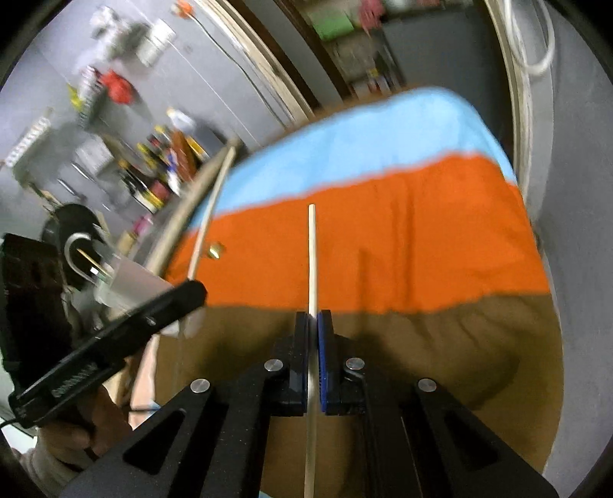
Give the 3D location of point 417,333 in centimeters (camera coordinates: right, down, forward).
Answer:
(7.0, 4.9, 13.5)

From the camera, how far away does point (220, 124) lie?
678mm

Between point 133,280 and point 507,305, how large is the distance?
1.111 feet

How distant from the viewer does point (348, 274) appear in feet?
0.625

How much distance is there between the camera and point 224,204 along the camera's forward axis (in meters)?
0.371

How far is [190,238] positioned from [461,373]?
43.6cm

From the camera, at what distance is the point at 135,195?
0.749m

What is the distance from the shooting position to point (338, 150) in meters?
0.285

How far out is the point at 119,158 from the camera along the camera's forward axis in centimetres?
73.4

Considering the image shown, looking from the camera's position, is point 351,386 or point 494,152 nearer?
point 351,386

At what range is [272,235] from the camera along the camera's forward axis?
0.887 feet

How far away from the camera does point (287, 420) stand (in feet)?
0.463

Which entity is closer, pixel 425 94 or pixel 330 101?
pixel 425 94

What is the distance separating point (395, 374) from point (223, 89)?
0.808m

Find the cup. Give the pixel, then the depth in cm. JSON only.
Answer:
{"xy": [130, 279], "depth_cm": 20.5}

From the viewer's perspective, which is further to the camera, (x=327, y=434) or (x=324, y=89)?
(x=324, y=89)

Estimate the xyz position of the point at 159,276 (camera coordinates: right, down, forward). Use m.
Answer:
(-0.340, 0.041, 0.461)

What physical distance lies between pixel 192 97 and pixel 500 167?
848mm
